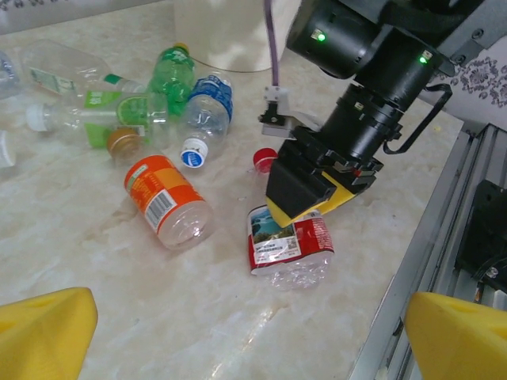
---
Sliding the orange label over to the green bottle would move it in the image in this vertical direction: up.
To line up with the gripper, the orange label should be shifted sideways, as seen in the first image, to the right.
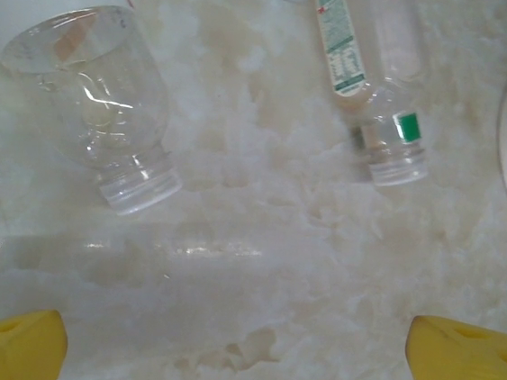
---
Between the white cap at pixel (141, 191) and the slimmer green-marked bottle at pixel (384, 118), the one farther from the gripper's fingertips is the slimmer green-marked bottle.
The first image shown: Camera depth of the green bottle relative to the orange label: farther.
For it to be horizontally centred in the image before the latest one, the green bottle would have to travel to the right.
